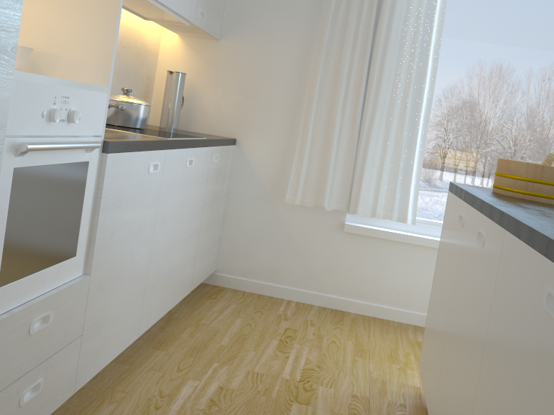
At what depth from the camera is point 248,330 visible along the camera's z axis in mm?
3367

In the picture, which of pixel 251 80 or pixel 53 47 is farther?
pixel 251 80

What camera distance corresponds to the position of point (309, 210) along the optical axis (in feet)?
13.1

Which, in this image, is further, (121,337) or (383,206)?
(383,206)

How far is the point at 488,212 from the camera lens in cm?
191

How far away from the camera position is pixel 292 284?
4056mm

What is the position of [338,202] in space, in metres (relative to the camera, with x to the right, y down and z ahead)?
(0.37, -0.03, 3.87)

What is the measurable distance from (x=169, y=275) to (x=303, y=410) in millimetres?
911

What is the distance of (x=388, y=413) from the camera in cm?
266

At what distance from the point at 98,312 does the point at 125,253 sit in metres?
0.25

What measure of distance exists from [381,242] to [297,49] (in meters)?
1.29

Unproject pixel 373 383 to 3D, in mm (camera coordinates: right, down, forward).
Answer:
(432, 786, 2946)

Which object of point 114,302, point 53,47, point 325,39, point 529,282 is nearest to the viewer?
point 529,282

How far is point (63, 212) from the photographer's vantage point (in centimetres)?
186

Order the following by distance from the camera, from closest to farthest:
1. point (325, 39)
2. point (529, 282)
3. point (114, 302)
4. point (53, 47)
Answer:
point (529, 282), point (53, 47), point (114, 302), point (325, 39)

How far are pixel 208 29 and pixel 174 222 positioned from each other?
131cm

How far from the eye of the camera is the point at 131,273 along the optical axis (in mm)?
2491

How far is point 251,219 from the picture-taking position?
4047 mm

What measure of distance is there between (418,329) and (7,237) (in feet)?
9.33

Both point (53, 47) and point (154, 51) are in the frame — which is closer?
point (53, 47)

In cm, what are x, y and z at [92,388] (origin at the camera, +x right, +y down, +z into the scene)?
(-70, 68, 244)

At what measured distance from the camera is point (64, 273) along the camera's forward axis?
1.94 m

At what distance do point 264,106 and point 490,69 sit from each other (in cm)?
139
